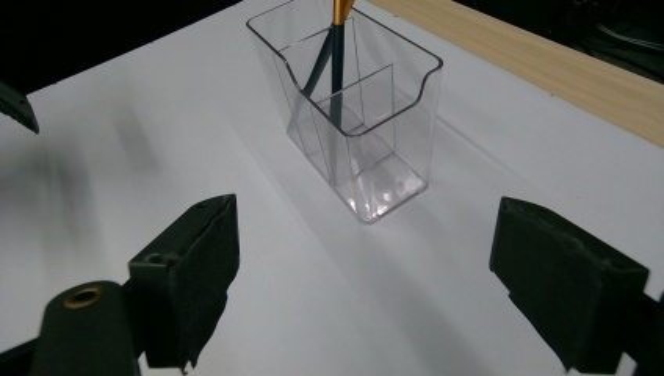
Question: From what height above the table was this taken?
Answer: 20.7 centimetres

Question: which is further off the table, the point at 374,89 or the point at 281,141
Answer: The point at 374,89

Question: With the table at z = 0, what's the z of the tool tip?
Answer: 11.3 centimetres

